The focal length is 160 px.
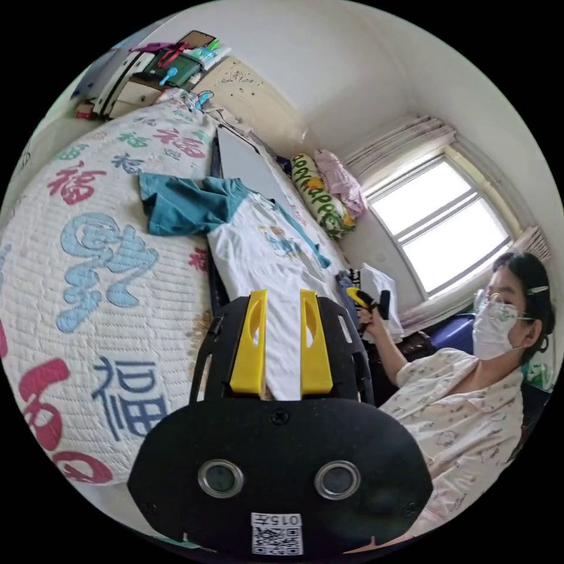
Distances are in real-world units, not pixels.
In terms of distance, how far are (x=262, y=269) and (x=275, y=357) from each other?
0.874ft

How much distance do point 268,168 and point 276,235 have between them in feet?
3.86

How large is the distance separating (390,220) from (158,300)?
3.21m

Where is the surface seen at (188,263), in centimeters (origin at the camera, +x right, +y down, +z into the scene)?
(-22.5, -5.7, 34.7)

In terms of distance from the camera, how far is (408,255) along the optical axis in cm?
215.4

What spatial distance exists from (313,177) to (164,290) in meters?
2.42

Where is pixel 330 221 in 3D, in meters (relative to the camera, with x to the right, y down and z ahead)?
(0.617, -0.881, 2.053)

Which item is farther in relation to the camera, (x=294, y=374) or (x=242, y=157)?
(x=242, y=157)

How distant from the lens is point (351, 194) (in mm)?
1847

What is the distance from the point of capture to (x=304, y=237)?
3.406 feet

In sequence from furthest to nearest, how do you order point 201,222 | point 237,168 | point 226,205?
1. point 237,168
2. point 226,205
3. point 201,222

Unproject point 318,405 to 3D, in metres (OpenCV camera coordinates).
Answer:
(0.012, 0.042, 0.050)

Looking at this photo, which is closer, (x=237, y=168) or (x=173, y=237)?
(x=173, y=237)

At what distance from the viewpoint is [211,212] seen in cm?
44.2

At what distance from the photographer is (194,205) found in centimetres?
40.7

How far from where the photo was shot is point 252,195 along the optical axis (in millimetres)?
717

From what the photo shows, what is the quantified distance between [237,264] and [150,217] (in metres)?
0.26

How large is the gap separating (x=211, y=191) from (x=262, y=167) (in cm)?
106.2

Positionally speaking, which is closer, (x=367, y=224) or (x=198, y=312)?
(x=198, y=312)

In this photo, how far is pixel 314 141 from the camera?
227.4cm

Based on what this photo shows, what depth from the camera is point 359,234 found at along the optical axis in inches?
91.73

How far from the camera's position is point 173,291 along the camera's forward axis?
11.59 inches

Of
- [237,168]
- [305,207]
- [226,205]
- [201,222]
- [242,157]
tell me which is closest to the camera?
[201,222]
